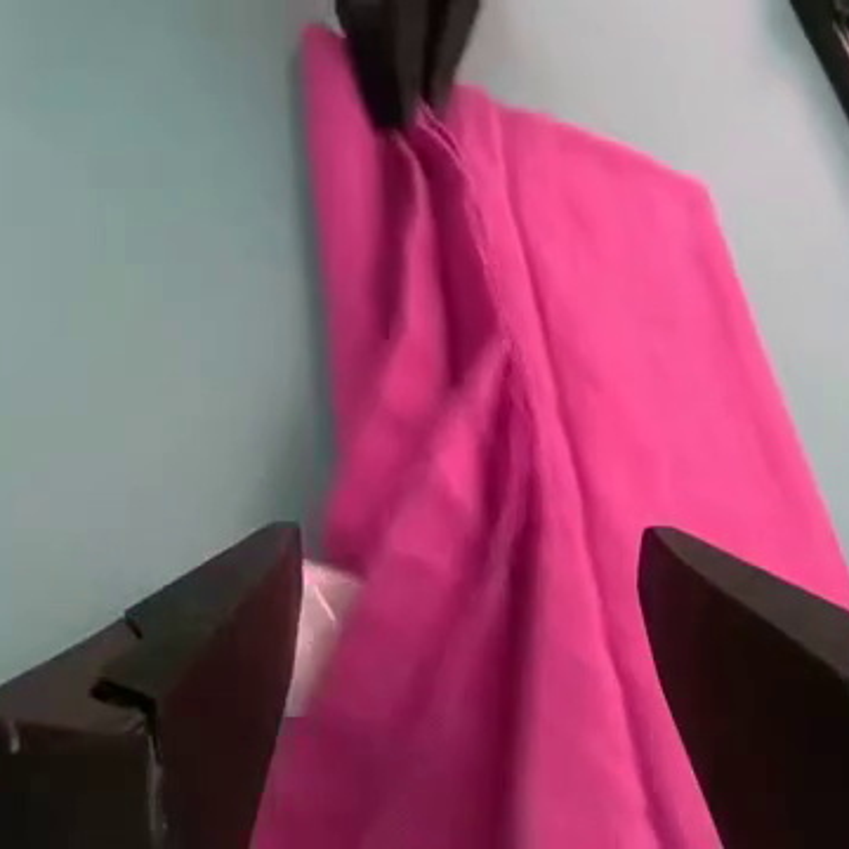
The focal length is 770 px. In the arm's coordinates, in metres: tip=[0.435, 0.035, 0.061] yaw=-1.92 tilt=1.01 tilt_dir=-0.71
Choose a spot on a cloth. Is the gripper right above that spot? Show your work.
Cloth: at (560, 402)
Going straight down, the gripper lands at: (312, 653)
Offset right in the picture ≈ 0.068 m
Offset up in the picture ≈ 0.079 m
Picture right, in the arm's axes = (cos(yaw), sin(yaw)) = (cos(-1.92), sin(-1.92)) = (-0.342, -0.940)
Picture up, in the arm's axes = (-sin(yaw), cos(yaw)) = (0.940, -0.342)
Move = offset right × picture right + offset up × picture up = 0.068 × (-0.342, -0.940) + 0.079 × (0.940, -0.342) = (0.051, -0.091) m
New position = tip + move = (0.435, 0.035) + (0.051, -0.091) = (0.486, -0.056) m
Length of the move = √(0.051² + (-0.091)²) = 0.104 m
Lined up (within 0.02 m)? 0.104 ≥ 0.02, so no
